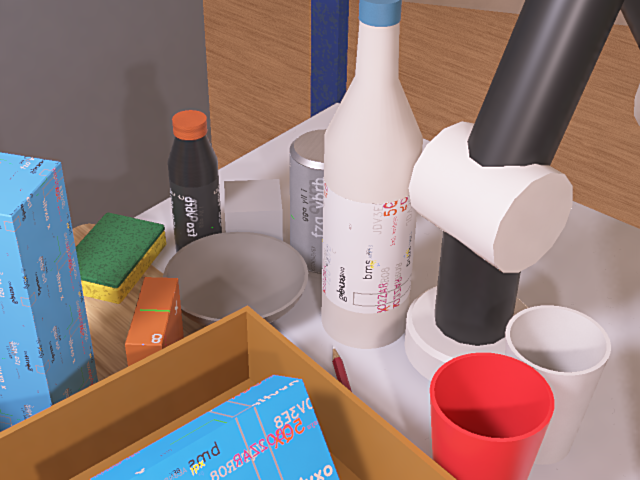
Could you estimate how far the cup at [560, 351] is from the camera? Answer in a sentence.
In this image, the depth of the cup at [560, 351] is roughly 743 millimetres.
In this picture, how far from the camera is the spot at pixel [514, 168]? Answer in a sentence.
The camera is separated from the spot at pixel [514, 168] by 702 millimetres.
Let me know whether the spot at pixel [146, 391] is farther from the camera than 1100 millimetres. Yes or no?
No.
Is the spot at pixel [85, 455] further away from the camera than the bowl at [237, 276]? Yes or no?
No.
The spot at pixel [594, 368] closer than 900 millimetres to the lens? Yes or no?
Yes.
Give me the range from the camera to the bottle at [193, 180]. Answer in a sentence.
From where the picture was taken, the bottle at [193, 180] is about 879 millimetres away.
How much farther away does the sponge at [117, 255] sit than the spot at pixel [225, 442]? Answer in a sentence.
With the spot at pixel [225, 442] set to zero depth, the sponge at [117, 255] sits at 272 millimetres.
